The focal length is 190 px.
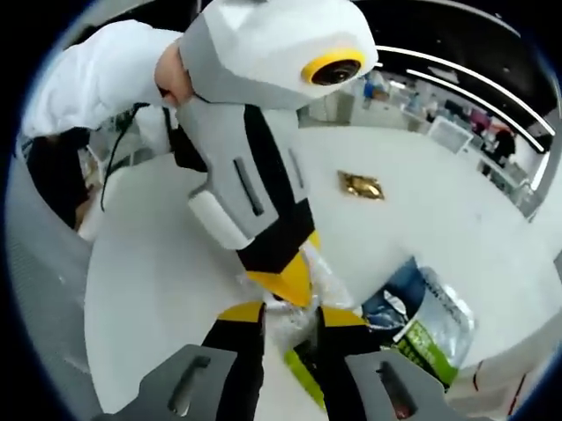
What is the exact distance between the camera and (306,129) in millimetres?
442

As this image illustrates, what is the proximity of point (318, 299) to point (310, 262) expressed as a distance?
0.097 ft

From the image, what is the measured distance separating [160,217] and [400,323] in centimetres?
25.7

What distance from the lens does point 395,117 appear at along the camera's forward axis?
73.19 inches

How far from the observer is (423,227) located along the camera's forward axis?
0.185 m

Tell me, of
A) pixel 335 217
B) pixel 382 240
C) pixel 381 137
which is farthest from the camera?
pixel 381 137

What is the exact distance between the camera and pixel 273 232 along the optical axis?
8.8 cm

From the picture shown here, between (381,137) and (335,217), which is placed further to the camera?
(381,137)

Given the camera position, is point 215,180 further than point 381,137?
No

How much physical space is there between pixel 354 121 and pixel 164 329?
2.875m

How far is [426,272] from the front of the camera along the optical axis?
0.435 feet

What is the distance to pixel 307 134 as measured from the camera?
16.22 inches

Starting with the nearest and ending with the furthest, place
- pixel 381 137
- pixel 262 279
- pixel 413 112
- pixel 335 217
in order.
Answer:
pixel 262 279 < pixel 335 217 < pixel 381 137 < pixel 413 112

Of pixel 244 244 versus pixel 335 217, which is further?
pixel 335 217

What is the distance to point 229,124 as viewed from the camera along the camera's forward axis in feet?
0.235

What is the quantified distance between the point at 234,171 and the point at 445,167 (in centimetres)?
59.5

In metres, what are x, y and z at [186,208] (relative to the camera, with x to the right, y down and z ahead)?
(-0.110, -0.004, 0.199)

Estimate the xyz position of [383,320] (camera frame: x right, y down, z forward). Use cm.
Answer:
(7.4, 8.0, 10.4)

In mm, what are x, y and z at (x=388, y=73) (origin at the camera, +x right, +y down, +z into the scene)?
(2171, -2932, 2638)

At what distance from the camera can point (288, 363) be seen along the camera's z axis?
0.287ft

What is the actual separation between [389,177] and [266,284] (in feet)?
0.926

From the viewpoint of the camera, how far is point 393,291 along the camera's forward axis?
12.1cm

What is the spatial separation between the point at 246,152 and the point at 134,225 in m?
0.191
